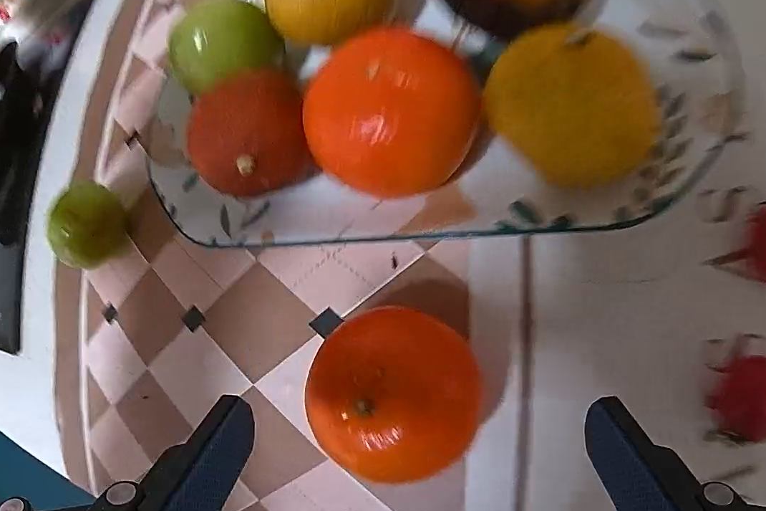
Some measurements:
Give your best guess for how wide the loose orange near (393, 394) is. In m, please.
approx. 0.059m
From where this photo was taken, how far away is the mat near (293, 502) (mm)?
approx. 186mm
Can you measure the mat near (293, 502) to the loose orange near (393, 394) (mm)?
approx. 105mm
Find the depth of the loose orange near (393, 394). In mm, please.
approx. 129mm
